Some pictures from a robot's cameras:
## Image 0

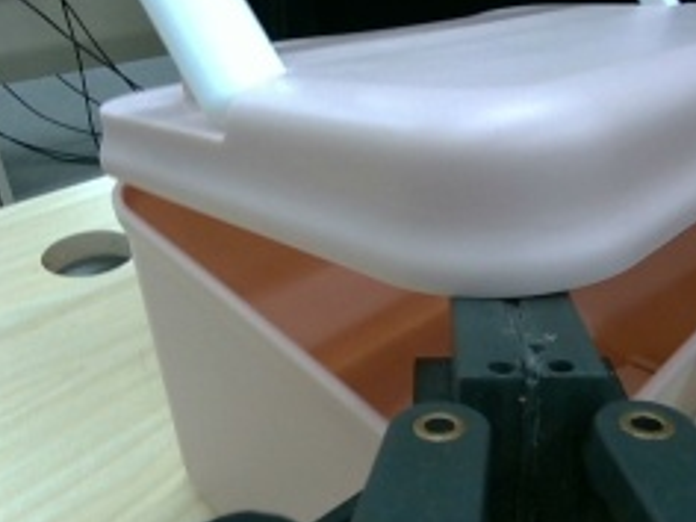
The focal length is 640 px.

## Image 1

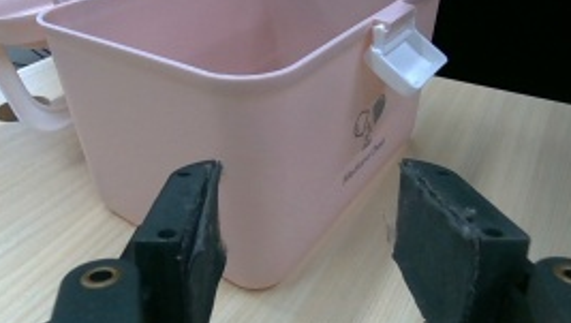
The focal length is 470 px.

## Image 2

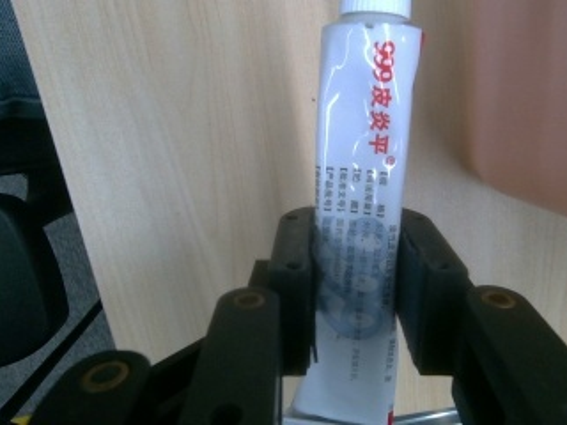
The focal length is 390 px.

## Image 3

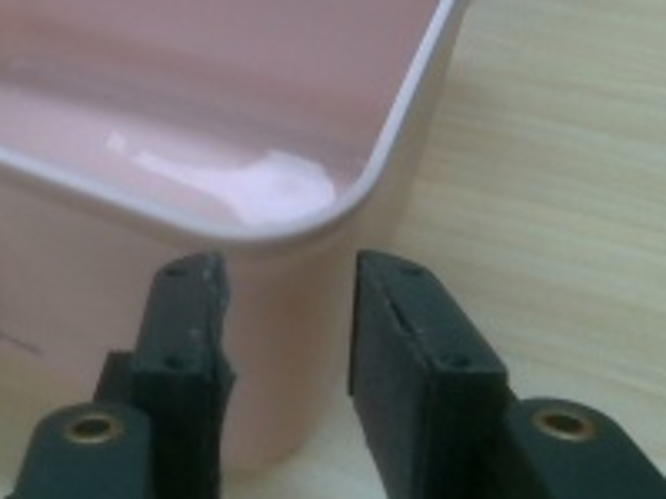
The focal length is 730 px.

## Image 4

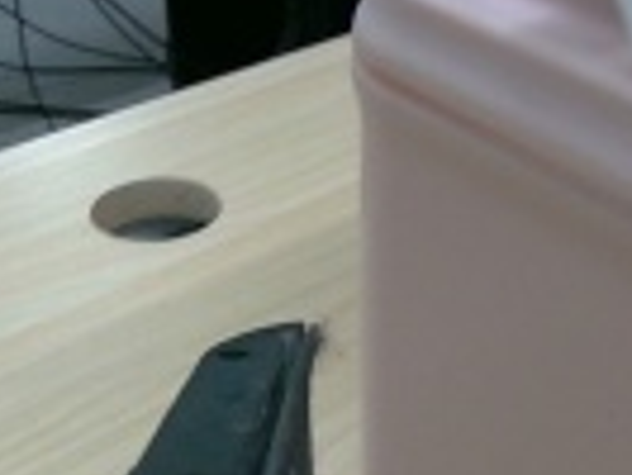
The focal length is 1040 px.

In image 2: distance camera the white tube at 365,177 7.1 cm
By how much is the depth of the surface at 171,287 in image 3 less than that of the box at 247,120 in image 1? 9.4 cm
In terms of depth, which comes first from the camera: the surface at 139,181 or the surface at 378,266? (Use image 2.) the surface at 378,266
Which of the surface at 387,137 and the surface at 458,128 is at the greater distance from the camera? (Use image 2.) the surface at 458,128
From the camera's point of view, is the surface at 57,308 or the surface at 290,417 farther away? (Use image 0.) the surface at 57,308
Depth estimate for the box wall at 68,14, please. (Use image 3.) 31.2 cm
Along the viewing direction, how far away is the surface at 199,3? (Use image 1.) 33.6 cm
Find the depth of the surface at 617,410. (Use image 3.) 25.4 cm
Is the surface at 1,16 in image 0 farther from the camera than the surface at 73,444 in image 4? yes
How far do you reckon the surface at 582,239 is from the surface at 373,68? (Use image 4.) 5.5 cm
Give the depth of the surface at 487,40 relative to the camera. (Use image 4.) 17.1 cm
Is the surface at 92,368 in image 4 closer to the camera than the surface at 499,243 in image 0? no
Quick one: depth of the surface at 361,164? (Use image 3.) 30.8 cm
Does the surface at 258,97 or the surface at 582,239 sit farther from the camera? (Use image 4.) the surface at 258,97
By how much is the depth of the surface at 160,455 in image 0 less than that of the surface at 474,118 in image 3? 5.9 cm
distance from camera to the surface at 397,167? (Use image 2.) 7.0 cm
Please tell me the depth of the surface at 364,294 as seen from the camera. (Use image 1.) 25.0 cm
